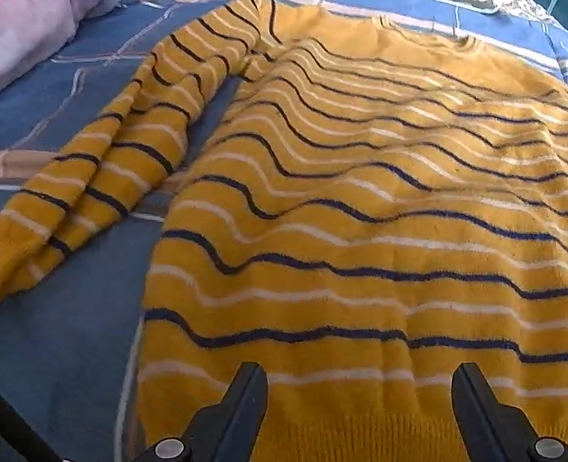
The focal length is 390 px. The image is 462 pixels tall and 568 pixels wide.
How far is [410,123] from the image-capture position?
0.955 ft

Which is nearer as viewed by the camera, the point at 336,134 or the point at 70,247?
the point at 70,247

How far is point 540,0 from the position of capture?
2.314 meters

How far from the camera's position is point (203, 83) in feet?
0.952

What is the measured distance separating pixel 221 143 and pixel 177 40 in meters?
0.162

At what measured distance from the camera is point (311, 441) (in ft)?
0.449

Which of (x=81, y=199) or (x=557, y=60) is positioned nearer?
(x=81, y=199)

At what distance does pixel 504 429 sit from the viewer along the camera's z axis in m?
0.071

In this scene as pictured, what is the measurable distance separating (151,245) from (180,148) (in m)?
0.076

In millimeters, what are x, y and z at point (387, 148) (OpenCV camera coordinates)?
(69, -58, 260)

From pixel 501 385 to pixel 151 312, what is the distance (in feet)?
0.516

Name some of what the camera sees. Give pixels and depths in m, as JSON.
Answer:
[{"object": "mustard-yellow striped knit sweater", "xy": [396, 236], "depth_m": 0.207}]

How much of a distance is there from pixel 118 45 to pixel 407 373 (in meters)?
0.449

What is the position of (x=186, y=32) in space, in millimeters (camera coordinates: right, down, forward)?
(-98, -183, 327)

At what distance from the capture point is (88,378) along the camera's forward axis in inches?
6.10

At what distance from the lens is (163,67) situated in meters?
0.301

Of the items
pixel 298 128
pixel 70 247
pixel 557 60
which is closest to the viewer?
pixel 70 247

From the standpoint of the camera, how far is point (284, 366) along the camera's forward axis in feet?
0.509
